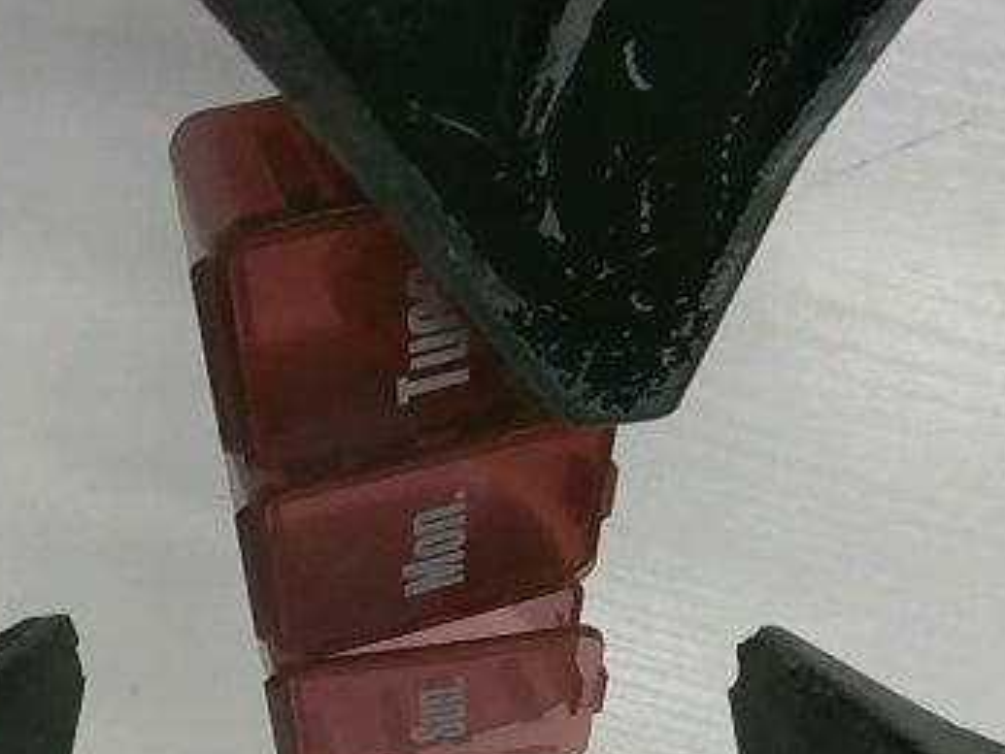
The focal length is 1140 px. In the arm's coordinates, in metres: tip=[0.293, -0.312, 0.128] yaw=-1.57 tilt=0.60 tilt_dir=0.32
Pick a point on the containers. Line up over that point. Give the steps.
Containers: pixel (420, 540)
Spot straight below the gripper: (398, 657)
Gap right in the image ≈ 0.008 m
Gap up in the image ≈ 0.025 m
Image right, in the arm's axes = (cos(yaw), sin(yaw)) = (cos(-1.57), sin(-1.57)) = (0.001, -1.000)
Image up, in the arm's axes = (-sin(yaw), cos(yaw)) = (1.000, 0.001)
Move = gap right × image right + gap up × image up = 0.008 × (0.001, -1.000) + 0.025 × (1.000, 0.001) = (0.025, -0.008) m
Target = tip + move = (0.293, -0.312) + (0.025, -0.008) = (0.318, -0.320) m
Length of the move = √(0.025² + (-0.008)²) = 0.026 m
Lined up to begin with (within 0.02 m)? 0.026 ≥ 0.02, so no
